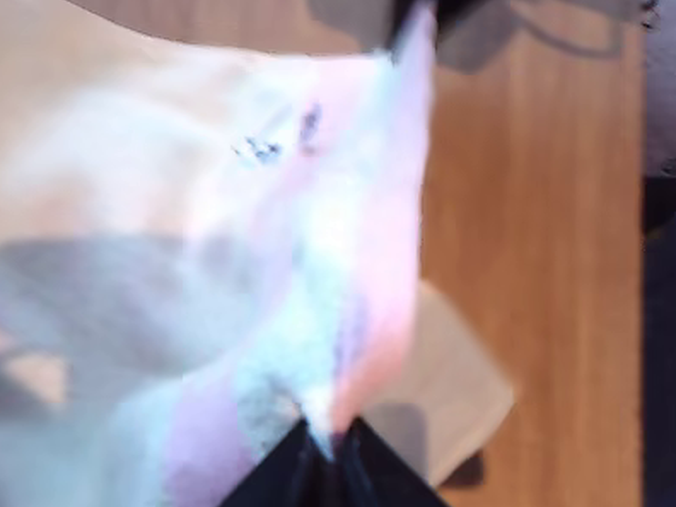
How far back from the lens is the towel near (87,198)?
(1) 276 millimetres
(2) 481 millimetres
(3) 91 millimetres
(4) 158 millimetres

1

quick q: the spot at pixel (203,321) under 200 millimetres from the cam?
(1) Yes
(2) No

2

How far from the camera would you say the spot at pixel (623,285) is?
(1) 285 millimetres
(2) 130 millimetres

1

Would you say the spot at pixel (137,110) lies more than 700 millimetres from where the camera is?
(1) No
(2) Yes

1

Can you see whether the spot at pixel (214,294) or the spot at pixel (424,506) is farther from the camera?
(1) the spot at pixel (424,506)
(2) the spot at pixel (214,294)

2

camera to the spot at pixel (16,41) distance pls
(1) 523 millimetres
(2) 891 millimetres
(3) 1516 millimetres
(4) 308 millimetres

4

